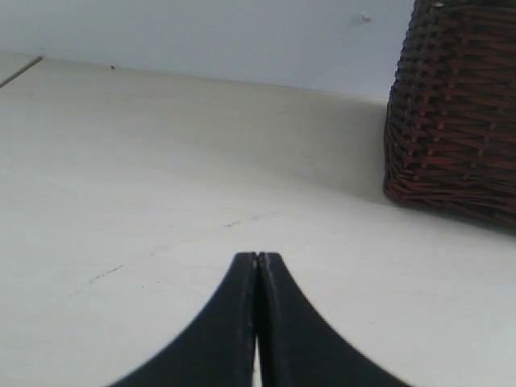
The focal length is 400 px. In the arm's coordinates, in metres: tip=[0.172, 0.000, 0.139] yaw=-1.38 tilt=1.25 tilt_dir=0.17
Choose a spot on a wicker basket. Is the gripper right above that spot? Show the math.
Wicker basket: at (455, 113)
Where the gripper would land: below the picture
Error right in the picture: about 0.191 m
Error up in the picture: about 0.255 m
Picture right, in the arm's axes = (cos(yaw), sin(yaw)) = (cos(-1.38), sin(-1.38)) = (0.190, -0.982)
Picture up, in the arm's axes = (-sin(yaw), cos(yaw)) = (0.982, 0.190)
Move = error right * picture right + error up * picture up = 0.191 * (0.190, -0.982) + 0.255 * (0.982, 0.190) = (0.287, -0.139) m
Target = tip + move = (0.172, 0.000) + (0.287, -0.139) = (0.459, -0.139) m
Length of the move = sqrt(0.287^2 + (-0.139)^2) = 0.319 m
Lined up (within 0.02 m)? 0.319 >= 0.02, so no
